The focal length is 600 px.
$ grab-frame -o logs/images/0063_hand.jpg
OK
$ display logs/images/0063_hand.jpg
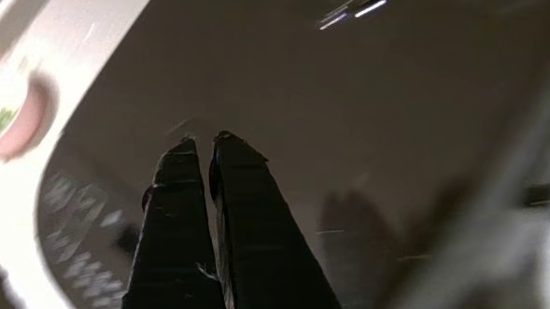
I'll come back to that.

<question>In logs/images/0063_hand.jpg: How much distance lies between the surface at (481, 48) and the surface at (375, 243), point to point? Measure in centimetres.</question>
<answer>Best guess: 10.5 centimeters.</answer>
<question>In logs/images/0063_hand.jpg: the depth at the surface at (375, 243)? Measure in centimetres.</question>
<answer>Roughly 27.9 centimeters.</answer>
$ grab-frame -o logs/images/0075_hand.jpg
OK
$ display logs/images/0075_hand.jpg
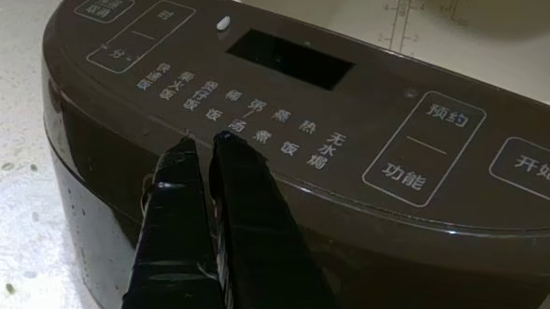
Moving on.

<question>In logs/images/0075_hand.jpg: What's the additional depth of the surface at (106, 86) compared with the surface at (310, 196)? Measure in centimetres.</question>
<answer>Approximately 3.3 centimeters.</answer>
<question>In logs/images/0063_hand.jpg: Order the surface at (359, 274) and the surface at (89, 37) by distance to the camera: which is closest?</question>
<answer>Looks like the surface at (359, 274).</answer>
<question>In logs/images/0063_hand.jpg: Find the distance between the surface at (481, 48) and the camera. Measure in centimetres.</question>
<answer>Approximately 30.3 centimeters.</answer>
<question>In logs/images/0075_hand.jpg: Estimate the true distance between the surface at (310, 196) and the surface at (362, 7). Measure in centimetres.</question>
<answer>Approximately 29.9 centimeters.</answer>
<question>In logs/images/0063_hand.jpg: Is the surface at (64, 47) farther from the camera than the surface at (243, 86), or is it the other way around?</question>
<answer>The surface at (64, 47) lies farther out.</answer>
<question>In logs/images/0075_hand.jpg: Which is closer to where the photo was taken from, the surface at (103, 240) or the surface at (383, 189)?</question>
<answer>I'd say the surface at (383, 189).</answer>
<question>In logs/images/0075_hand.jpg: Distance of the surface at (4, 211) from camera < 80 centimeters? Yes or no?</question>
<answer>yes</answer>
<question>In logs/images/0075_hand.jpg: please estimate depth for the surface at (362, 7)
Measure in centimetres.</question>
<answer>I'd say 44.2 centimeters.</answer>
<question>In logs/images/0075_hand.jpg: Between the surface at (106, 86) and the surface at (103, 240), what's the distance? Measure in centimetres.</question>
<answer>~6.2 centimeters</answer>
